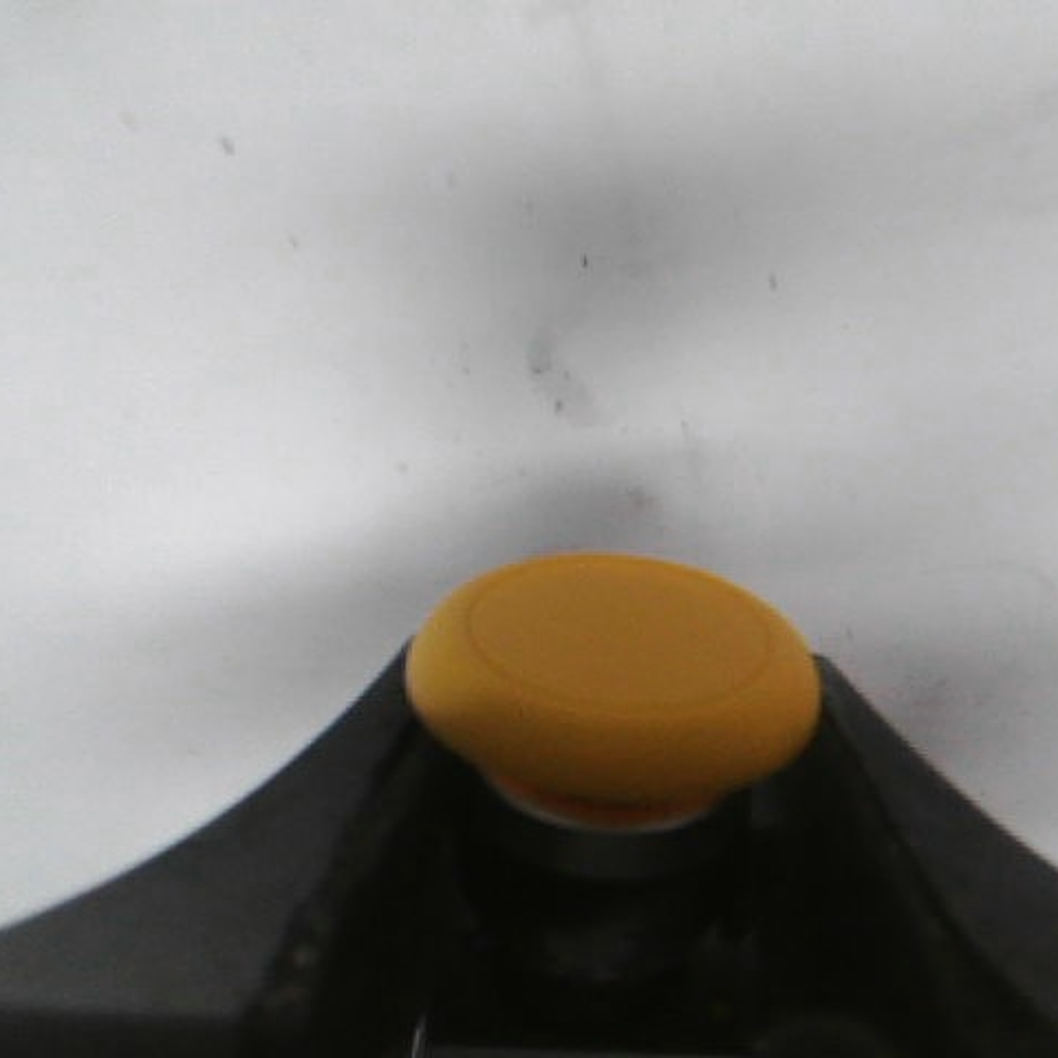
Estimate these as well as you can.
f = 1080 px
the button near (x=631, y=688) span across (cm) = 3.8
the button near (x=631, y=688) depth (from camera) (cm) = 9.6
